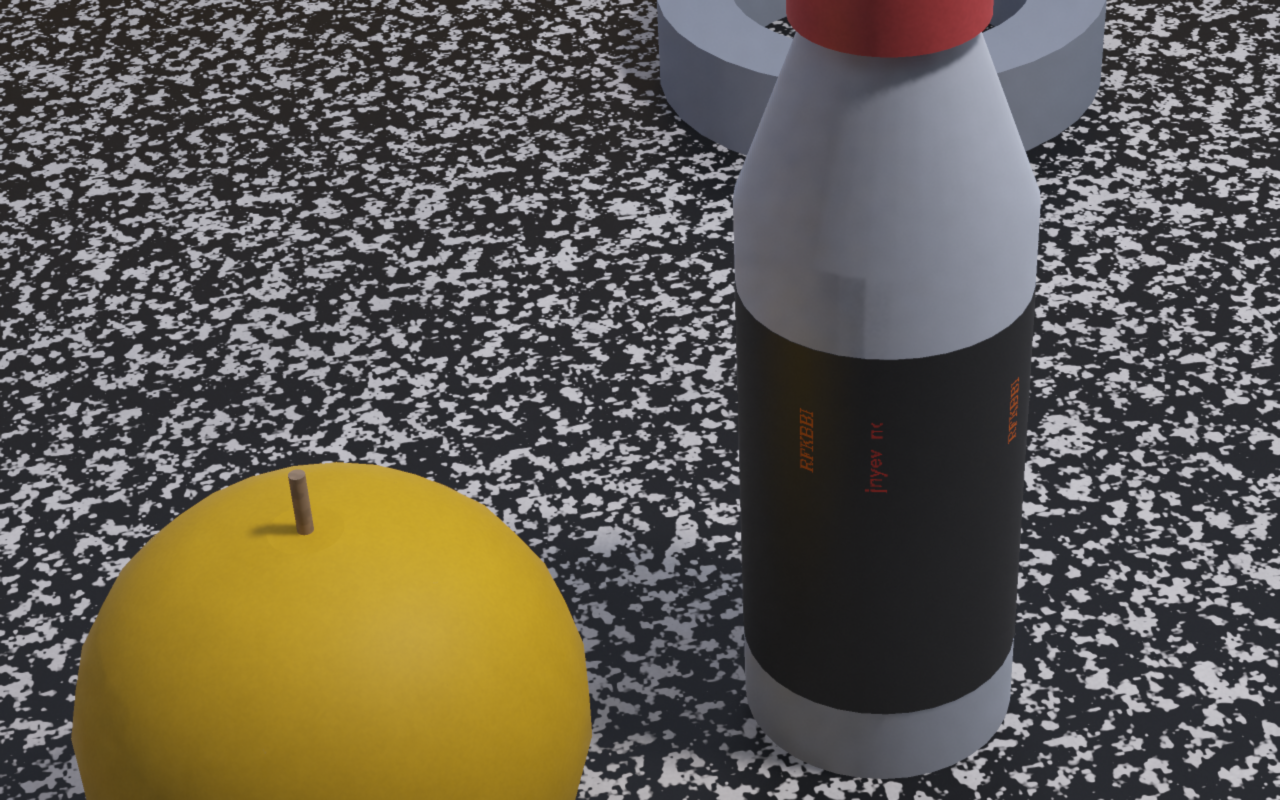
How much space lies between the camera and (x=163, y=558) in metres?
0.351

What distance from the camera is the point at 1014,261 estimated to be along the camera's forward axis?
35.2 centimetres

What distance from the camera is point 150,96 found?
617 mm

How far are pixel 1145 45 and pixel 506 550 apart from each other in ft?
1.050

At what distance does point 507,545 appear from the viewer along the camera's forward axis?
35.9cm

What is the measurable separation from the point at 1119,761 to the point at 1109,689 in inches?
0.71

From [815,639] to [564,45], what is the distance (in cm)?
28.0

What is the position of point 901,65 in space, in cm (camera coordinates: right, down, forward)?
(3.7, -4.7, 33.5)

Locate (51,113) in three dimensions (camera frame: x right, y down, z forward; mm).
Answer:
(-152, -74, 612)

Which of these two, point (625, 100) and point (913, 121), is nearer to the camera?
point (913, 121)

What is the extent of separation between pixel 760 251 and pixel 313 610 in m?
0.085

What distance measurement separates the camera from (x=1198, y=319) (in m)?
0.511

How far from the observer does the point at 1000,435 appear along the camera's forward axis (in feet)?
1.211

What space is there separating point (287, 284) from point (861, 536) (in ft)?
0.683

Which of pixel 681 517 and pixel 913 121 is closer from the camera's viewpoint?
pixel 913 121

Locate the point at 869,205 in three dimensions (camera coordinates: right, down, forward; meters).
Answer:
(0.033, -0.028, 0.341)

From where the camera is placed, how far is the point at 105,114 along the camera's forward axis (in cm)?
61.0

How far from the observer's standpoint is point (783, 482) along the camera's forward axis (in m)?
0.374

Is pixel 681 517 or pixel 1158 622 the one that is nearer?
pixel 1158 622

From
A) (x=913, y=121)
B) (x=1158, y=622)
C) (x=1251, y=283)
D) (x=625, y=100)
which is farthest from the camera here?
(x=625, y=100)

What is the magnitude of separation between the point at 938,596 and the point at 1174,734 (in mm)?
58

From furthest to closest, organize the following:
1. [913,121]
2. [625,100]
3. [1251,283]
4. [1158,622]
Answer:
[625,100] → [1251,283] → [1158,622] → [913,121]

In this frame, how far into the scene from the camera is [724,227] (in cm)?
55.1
